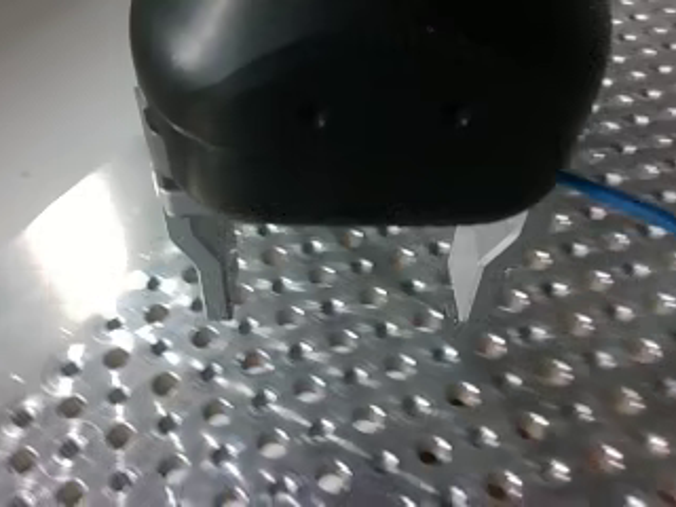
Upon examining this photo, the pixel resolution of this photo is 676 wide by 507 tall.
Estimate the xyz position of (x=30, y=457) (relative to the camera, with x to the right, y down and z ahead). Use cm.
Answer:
(-8.9, 5.9, 18.0)

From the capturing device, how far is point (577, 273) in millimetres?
217

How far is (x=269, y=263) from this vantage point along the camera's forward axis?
22.6cm

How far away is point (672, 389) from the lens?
0.618ft

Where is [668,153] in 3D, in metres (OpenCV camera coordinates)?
(0.126, -0.038, 0.254)

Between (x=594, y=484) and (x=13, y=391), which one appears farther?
(x=13, y=391)

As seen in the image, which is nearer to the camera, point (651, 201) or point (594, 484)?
point (594, 484)

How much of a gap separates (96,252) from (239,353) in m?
0.074

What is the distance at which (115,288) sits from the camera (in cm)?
22.1

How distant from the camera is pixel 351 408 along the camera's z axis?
0.615 feet

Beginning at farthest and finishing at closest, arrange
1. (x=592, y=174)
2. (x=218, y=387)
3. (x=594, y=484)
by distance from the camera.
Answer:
(x=592, y=174), (x=218, y=387), (x=594, y=484)

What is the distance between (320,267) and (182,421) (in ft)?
0.231

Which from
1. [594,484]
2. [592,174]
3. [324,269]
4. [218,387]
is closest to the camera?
[594,484]

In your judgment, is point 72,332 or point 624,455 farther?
point 72,332

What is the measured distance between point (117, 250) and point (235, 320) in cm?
5.7

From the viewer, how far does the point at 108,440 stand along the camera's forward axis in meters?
0.183

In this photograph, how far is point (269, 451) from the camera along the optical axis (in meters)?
0.180

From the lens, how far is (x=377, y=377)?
0.194 metres

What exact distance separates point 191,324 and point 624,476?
134 mm

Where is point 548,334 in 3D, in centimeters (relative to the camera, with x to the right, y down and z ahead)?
(6.5, 2.5, 20.2)

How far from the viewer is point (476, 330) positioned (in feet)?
0.668

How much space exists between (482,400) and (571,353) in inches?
1.26

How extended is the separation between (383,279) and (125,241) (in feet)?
0.318
